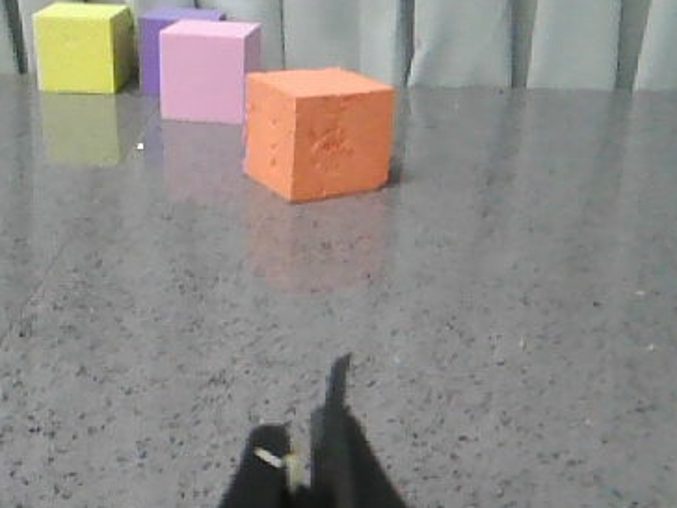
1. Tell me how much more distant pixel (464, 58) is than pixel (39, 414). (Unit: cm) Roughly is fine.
46
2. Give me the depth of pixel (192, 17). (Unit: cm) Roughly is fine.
70
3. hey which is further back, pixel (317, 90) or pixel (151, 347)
pixel (317, 90)
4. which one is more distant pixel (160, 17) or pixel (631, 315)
pixel (160, 17)
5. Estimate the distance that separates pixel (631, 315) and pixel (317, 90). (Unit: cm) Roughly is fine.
20
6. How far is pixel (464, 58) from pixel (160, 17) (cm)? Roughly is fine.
25
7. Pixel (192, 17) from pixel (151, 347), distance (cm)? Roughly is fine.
42
